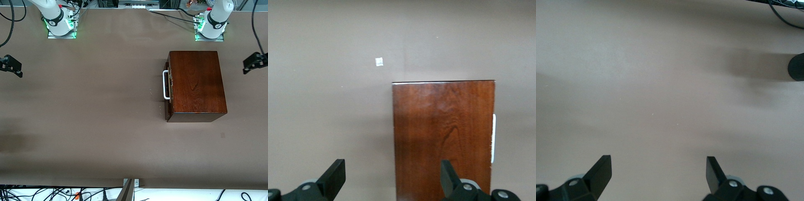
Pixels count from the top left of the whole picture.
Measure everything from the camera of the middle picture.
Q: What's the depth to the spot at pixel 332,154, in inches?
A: around 25.0 inches
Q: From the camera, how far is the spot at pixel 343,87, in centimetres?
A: around 60.2 centimetres
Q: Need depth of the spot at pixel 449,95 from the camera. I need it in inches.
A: around 15.8 inches
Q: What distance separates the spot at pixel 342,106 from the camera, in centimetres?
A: around 61.1 centimetres
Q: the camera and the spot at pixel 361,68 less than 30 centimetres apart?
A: no
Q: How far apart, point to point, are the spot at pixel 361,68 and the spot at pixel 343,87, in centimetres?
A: around 9.9 centimetres
